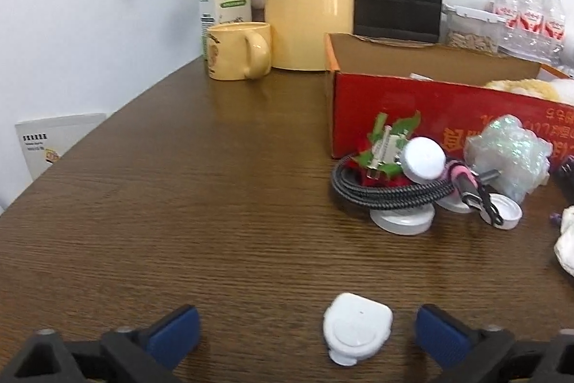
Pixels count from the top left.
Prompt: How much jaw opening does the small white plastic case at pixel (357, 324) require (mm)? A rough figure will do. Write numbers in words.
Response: Twenty-seven millimetres

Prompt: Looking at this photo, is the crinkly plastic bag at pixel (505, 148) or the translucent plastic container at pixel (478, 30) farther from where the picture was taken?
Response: The translucent plastic container

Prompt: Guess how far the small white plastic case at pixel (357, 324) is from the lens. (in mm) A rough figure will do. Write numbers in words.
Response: One hundred forty-six millimetres

